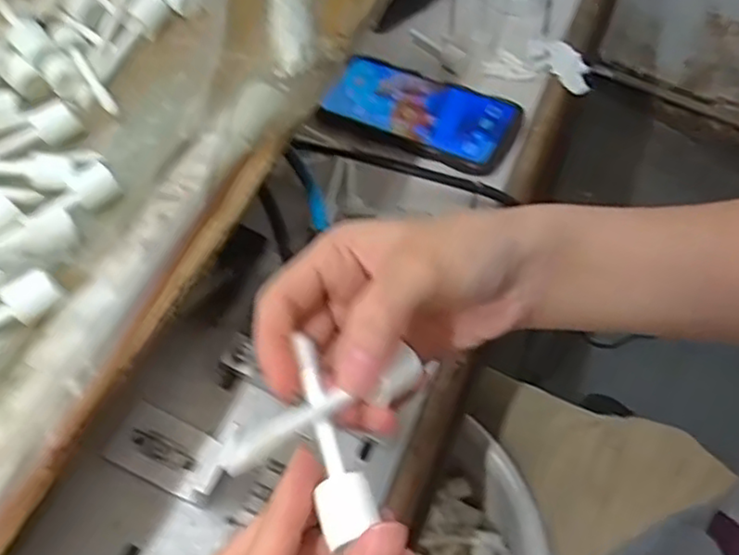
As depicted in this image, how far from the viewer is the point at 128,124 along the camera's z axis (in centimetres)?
38.0

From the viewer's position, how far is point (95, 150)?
1.224ft

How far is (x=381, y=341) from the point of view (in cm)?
22.9

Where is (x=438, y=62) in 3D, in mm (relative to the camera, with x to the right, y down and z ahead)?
(63, -198, 622)

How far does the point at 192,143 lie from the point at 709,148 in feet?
4.867

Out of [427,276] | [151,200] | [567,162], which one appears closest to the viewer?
[427,276]

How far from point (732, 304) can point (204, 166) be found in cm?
26.3

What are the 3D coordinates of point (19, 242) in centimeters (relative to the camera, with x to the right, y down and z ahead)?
(-16.6, -1.6, 31.8)

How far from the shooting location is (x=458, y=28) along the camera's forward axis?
60.9 cm

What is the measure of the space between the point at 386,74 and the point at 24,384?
422 mm

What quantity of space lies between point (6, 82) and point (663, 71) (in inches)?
57.68

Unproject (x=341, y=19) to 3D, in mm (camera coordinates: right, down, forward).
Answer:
(-17, -157, 410)

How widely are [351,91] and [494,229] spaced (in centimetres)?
35.5

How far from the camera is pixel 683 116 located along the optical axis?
5.062ft

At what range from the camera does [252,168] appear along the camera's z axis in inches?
13.91

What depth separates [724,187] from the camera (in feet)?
5.071

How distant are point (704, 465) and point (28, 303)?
50.7 cm

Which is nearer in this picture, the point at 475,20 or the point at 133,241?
the point at 133,241

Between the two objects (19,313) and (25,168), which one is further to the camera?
(25,168)

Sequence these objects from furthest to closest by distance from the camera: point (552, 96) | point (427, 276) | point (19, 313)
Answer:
point (552, 96), point (19, 313), point (427, 276)

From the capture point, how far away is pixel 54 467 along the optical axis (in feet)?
0.896

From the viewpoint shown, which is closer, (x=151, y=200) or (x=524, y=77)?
(x=151, y=200)

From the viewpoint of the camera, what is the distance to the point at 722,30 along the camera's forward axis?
52.95 inches
